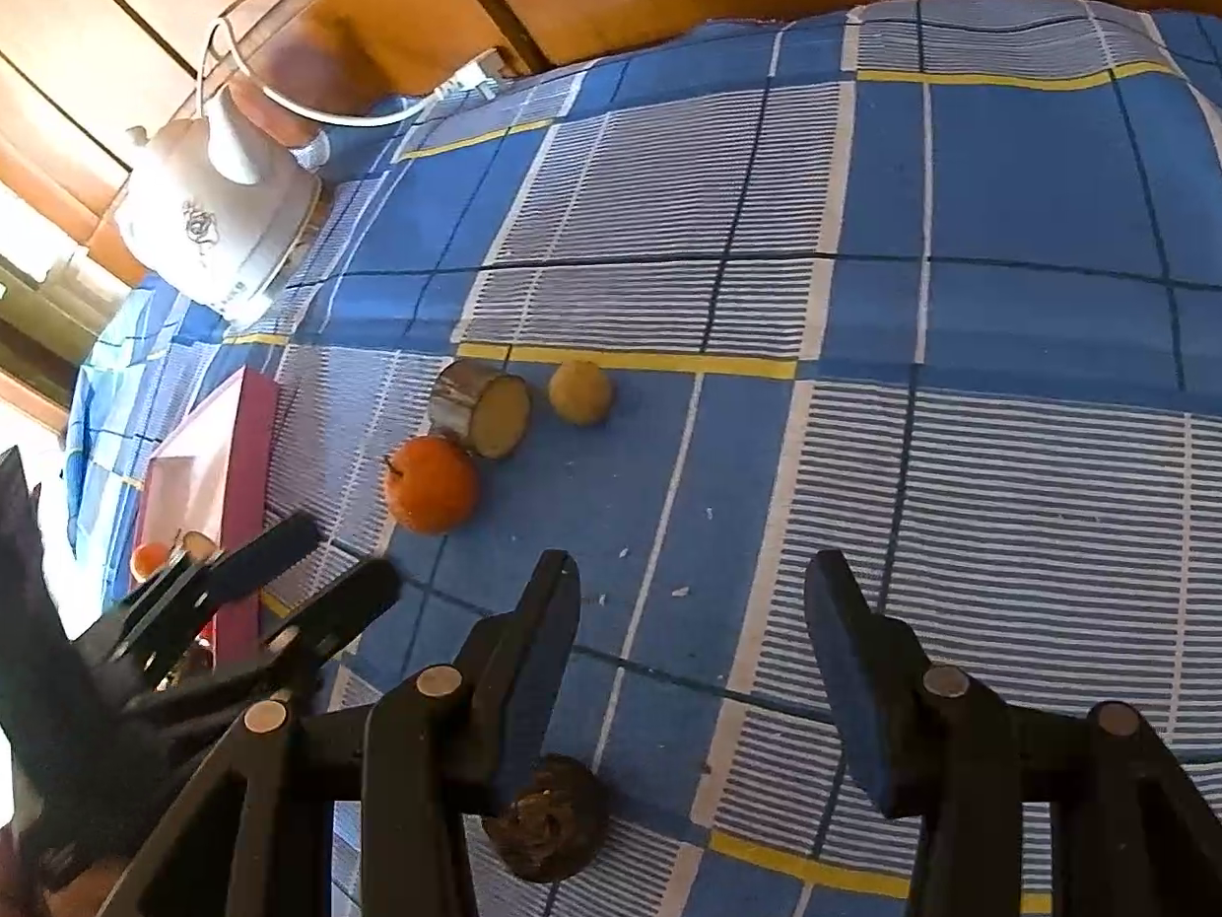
If the small yellow fruit near (580, 387) is handed over to where the white kettle sits, which way does it travel in the image, left or right?
Answer: left
Would a block dropped immediately to the image-right of the white kettle crowd the space between the white kettle and the small yellow fruit near (580, 387)?
Answer: yes
Leaving out the nearer of the white kettle and the small yellow fruit near (580, 387) to the camera, is the white kettle the one left?
Answer: yes
In a depth visualization where nearer surfaces are drawn brighter, which would appear darker, the white kettle or the small yellow fruit near (580, 387)?
Answer: the white kettle
